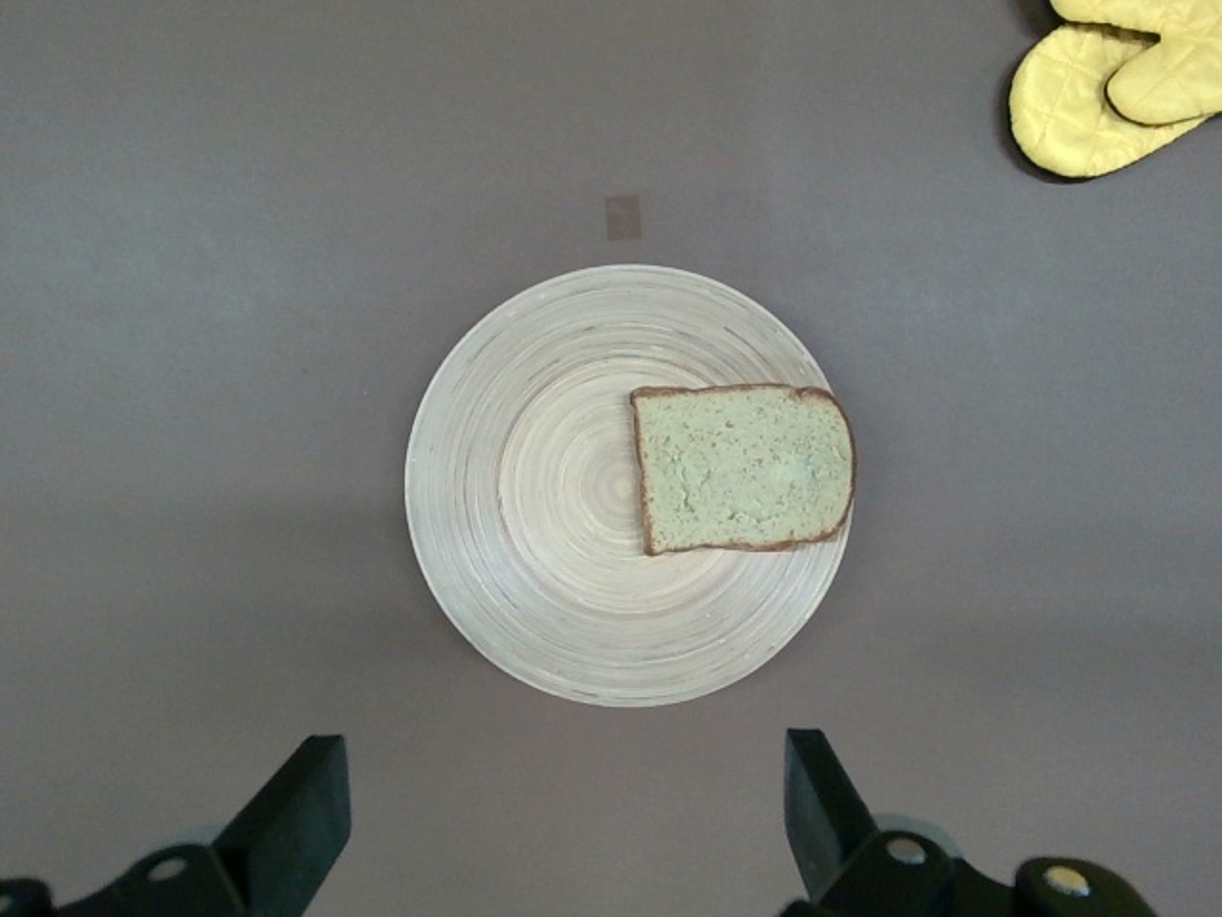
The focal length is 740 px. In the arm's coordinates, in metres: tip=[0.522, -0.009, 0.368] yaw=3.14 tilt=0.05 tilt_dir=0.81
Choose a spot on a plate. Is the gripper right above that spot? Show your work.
Plate: at (552, 574)
Going straight down, the gripper lands at: (619, 491)
Error right in the image ≈ -0.049 m
Error up in the image ≈ -0.057 m
Image right, in the arm's axes = (cos(yaw), sin(yaw)) = (cos(3.14), sin(3.14)) = (-1.000, 0.002)
Image up, in the arm's axes = (-sin(yaw), cos(yaw)) = (-0.002, -1.000)
Move = error right × image right + error up × image up = -0.049 × (-1.000, 0.002) + (-0.057) × (-0.002, -1.000) = (0.049, 0.057) m
Goal = tip + move = (0.522, -0.009) + (0.049, 0.057) = (0.571, 0.048) m
Distance to move = √(0.049² + 0.057²) = 0.075 m
Lined up (within 0.02 m)? 0.075 ≥ 0.02, so no
